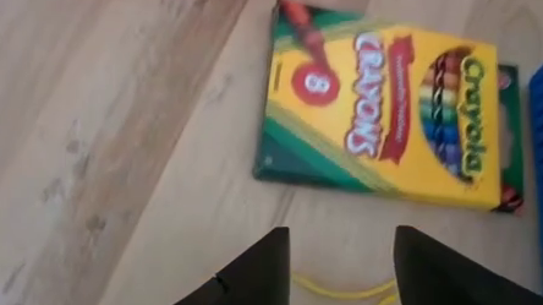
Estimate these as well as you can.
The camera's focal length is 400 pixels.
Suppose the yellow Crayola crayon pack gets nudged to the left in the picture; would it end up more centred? yes
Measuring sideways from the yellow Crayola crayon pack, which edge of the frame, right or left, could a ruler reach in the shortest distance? right
